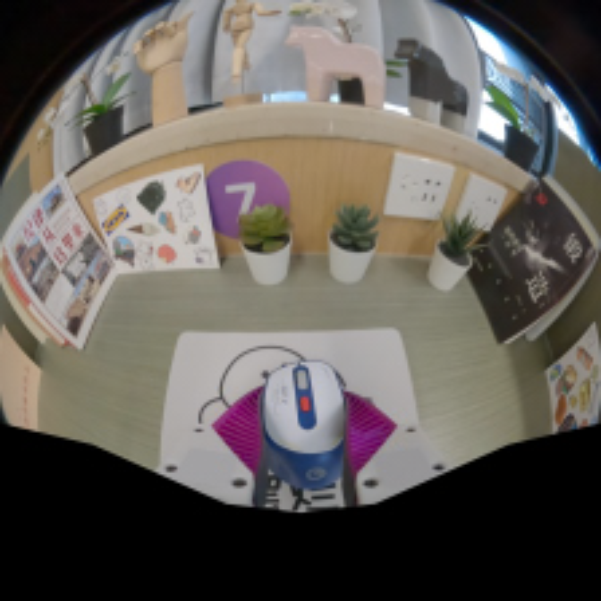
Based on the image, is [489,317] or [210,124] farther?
[489,317]

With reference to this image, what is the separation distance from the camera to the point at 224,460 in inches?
2.88

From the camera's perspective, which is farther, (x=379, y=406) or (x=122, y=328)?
(x=122, y=328)

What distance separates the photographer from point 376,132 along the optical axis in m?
0.224

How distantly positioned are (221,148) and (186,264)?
20.3cm

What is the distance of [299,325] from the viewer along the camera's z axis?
0.304 meters

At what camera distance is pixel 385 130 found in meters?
0.219

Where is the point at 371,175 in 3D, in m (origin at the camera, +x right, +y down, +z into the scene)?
(0.096, -0.168, 0.276)

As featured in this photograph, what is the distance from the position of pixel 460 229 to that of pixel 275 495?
0.414 m

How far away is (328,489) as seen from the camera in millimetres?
177

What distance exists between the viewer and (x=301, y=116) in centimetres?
21.2

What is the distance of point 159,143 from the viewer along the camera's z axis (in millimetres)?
215

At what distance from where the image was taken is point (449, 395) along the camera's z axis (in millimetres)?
236

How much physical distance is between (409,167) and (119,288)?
1.727ft

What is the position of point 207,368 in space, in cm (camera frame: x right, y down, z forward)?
(-11.4, 8.4, 26.3)

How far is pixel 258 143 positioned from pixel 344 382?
305mm

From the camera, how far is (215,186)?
11.17 inches

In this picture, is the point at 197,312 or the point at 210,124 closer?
the point at 210,124

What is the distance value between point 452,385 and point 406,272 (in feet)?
0.661

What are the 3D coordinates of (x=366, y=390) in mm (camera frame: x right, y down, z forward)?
(75, 103, 247)

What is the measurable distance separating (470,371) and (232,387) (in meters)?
0.318
